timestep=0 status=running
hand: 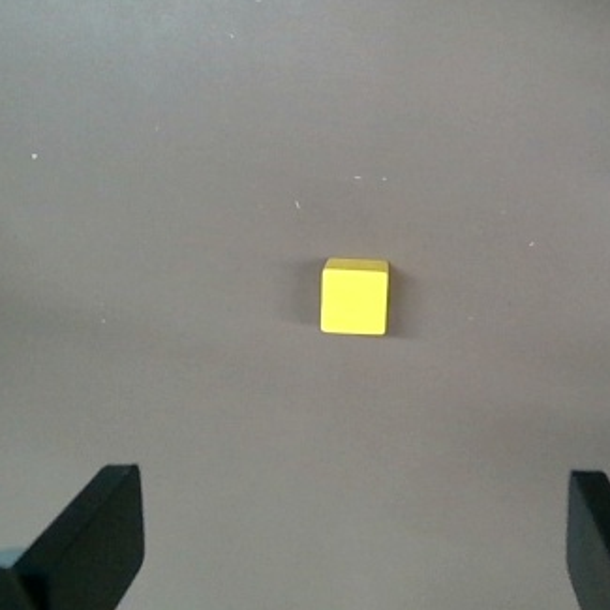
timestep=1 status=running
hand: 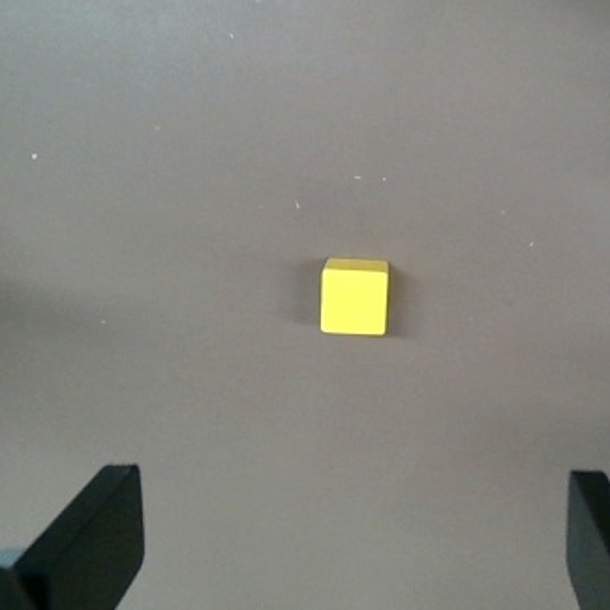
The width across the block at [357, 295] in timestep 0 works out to 0.053 m.
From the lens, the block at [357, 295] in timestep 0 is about 0.556 m away.
